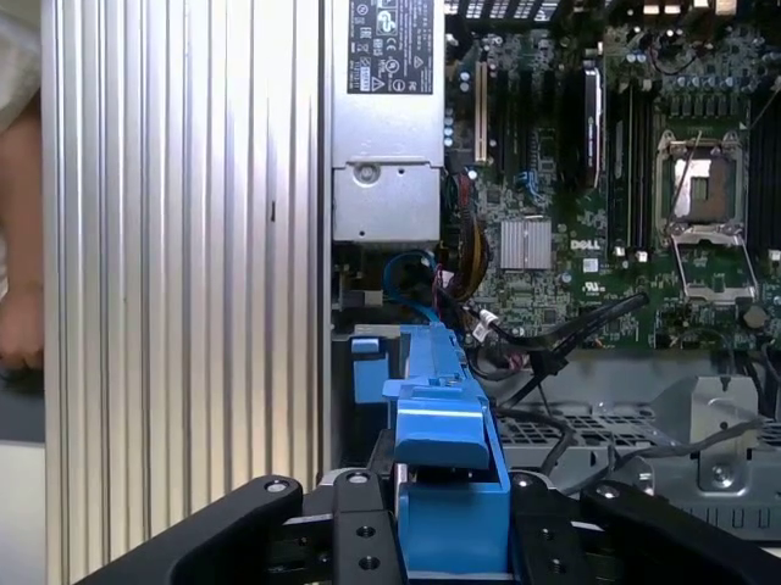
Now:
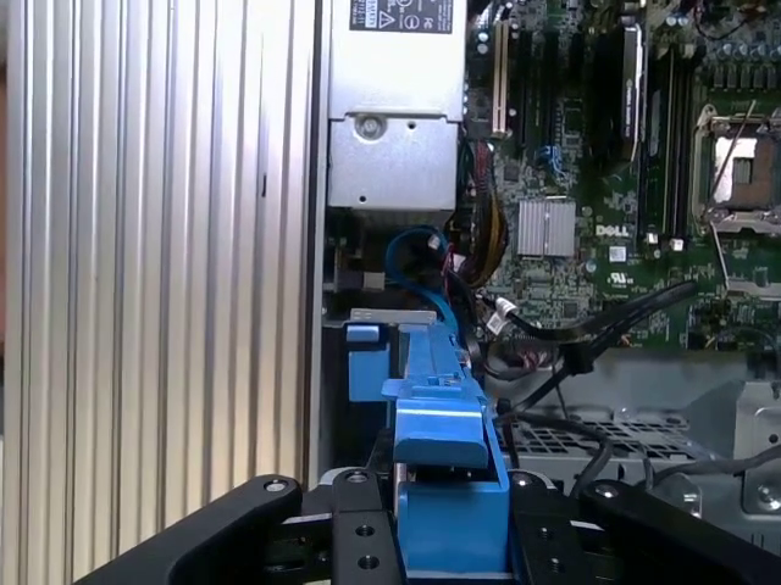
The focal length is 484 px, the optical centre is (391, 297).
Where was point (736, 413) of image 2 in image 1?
[691, 404]
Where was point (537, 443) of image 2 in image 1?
[521, 435]
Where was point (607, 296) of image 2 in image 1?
[582, 303]
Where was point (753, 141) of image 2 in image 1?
[708, 162]
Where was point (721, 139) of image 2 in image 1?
[680, 161]
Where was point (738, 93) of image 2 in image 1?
[693, 119]
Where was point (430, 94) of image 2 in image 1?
[415, 145]
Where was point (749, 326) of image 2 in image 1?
[709, 326]
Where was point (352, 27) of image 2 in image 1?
[349, 91]
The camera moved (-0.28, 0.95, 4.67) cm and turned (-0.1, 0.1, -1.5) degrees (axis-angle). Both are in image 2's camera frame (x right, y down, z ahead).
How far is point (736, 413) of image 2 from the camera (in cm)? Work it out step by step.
Match in image 1: (691, 404)
Lens distortion: small
Corrected for the turn = (691, 404) rotated by (0.1, -0.1, 1.5) degrees = (687, 411)
Shift in x = 687 - 736 = -49 px
Pixels from centre = 687 - 391 = 296 px
Depth = (focal length * move right - pixels from centre * move ahead) / shift = (484 * (-0.28) - 296 * 4.67) / (-49) = (-135.52 - 1382.32) / (-49) = -1517.84 / (-49) = 31.0 cm
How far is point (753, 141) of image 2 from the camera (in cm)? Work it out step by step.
Match in image 1: (708, 162)
Lens distortion: small
Corrected for the turn = (708, 162) rotated by (0.1, -0.1, 1.5) degrees = (710, 170)
Shift in x = 710 - 753 = -43 px
Pixels from centre = 710 - 391 = 319 px
Depth = (focal length * move right - pixels from centre * move ahead) / shift = (484 * (-0.28) - 319 * 4.67) / (-43) = (-135.52 - 1489.73) / (-43) = -1625.25 / (-43) = 37.8 cm
